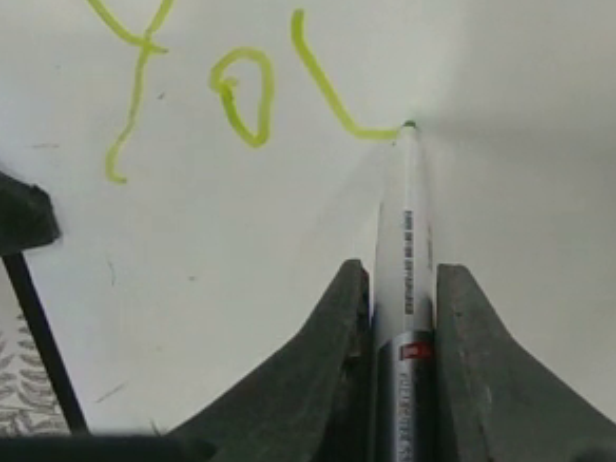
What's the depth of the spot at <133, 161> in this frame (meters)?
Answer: Somewhere near 0.230 meters.
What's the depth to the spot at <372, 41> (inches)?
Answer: It's 7.9 inches away.
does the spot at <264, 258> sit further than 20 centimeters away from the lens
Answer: yes
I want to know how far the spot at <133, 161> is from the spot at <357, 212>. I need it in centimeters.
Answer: Approximately 5.6 centimeters.
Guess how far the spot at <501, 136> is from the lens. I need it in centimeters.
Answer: The depth is 21.0 centimeters.
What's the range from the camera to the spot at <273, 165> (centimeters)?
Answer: Approximately 22.2 centimeters.
